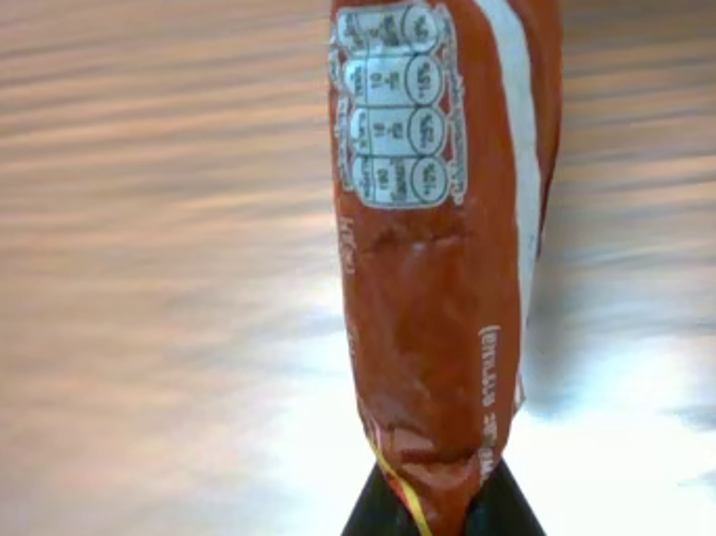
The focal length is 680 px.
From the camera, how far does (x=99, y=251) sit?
0.625ft

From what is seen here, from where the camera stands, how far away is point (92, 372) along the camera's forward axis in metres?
0.206

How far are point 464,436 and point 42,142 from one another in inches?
6.22

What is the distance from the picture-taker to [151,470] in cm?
21.2

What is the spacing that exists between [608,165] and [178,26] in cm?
10.5

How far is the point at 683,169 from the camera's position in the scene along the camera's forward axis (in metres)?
0.140

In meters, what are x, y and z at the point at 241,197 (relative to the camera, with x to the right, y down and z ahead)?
(-0.029, -0.018, 0.173)

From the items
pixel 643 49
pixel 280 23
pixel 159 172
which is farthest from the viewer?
pixel 159 172

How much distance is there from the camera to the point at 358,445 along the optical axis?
0.618ft

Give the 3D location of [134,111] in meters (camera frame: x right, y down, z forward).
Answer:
(-0.055, -0.039, 0.173)

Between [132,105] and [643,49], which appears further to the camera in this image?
[132,105]

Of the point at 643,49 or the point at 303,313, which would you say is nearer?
the point at 643,49

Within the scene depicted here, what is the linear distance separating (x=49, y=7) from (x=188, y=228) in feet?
0.205

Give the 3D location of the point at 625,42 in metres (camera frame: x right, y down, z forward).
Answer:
(0.056, -0.047, 0.135)

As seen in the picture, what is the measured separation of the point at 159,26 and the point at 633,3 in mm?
108

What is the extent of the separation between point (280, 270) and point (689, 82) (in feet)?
0.346

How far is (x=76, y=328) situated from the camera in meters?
0.202

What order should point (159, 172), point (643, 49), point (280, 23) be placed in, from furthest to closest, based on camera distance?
1. point (159, 172)
2. point (280, 23)
3. point (643, 49)

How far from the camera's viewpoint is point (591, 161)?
145 millimetres

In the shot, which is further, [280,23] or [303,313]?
[303,313]

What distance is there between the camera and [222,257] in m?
0.180

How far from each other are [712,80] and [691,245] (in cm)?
3.6

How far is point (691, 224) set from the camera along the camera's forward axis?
143 millimetres
